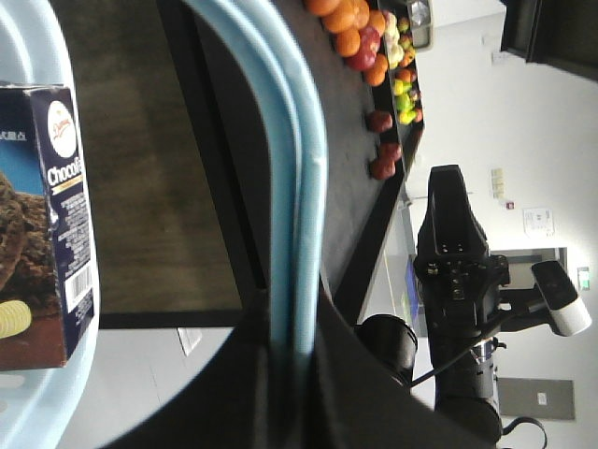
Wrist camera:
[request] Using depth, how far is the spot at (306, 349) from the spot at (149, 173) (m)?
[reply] Approx. 0.810 m.
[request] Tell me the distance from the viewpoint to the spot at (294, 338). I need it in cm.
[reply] Approx. 8.7 cm.
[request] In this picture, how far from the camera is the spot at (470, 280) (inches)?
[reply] Approx. 14.9 in.
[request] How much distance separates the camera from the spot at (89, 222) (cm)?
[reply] Approx. 24.3 cm.
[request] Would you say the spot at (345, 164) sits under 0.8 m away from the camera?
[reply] No.
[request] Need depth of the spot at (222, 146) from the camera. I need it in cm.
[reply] Approx. 76.1 cm.
